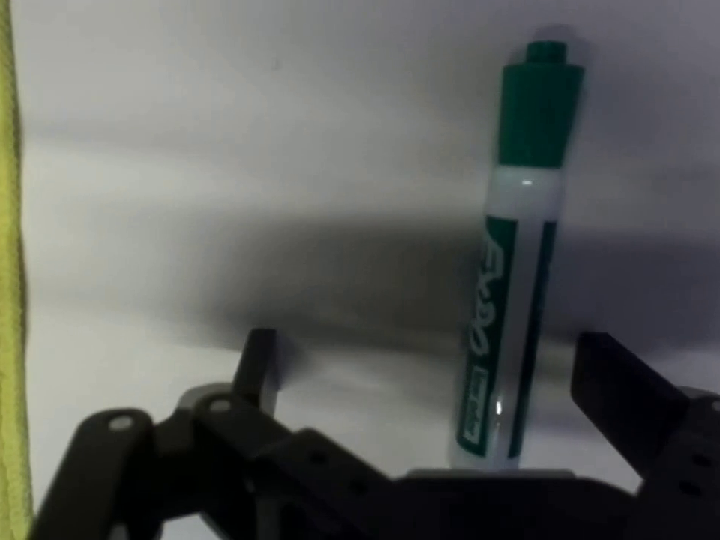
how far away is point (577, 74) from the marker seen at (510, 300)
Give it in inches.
The straight-line distance between the marker seen at (510, 300) and point (577, 74) is 2.1 inches.
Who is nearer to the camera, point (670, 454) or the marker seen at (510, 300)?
Between point (670, 454) and the marker seen at (510, 300), the one closer to the camera is point (670, 454).
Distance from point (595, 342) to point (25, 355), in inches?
A string stretched from point (25, 355) to point (595, 342) would measure 6.3 inches.
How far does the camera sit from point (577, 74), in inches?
In this image, the depth of point (577, 74) is roughly 5.0 inches.
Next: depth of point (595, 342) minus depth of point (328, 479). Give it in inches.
How much farther point (595, 342) is than point (328, 479) from the camera: 2.7 inches.
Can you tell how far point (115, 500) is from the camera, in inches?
The distance between the lens and point (115, 500) is 3.3 inches.
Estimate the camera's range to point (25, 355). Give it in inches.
The distance from the camera to point (25, 355) is 6.0 inches.
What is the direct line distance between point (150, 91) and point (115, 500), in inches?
In the real scene, point (150, 91) and point (115, 500) are separated by 3.8 inches, point to point.
